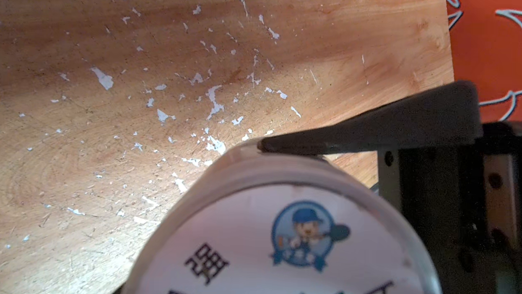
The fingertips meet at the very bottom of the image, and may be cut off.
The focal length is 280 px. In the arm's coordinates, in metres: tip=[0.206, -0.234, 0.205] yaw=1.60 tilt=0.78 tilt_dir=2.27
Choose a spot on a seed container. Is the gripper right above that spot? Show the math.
Seed container: at (281, 280)
Going straight down, the gripper lands at: (142, 190)
Error right in the image ≈ -0.017 m (measured in the arm's xy plane; from this camera angle, the point appears right of the landing spot)
Error up in the image ≈ 0.020 m (measured in the arm's xy plane; from this camera angle, the point appears below the landing spot)
Image right, in the arm's axes = (cos(yaw), sin(yaw)) = (cos(1.60), sin(1.60)) = (-0.029, 1.000)
Image up, in the arm's axes = (-sin(yaw), cos(yaw)) = (-1.000, -0.029)
Move = error right × image right + error up × image up = -0.017 × (-0.029, 1.000) + 0.020 × (-1.000, -0.029) = (-0.020, -0.018) m
New position = tip + move = (0.206, -0.234) + (-0.020, -0.018) = (0.186, -0.252) m
Distance to move = √((-0.020)² + (-0.018)²) = 0.027 m
Lined up (within 0.02 m)? 0.027 ≥ 0.02, so no
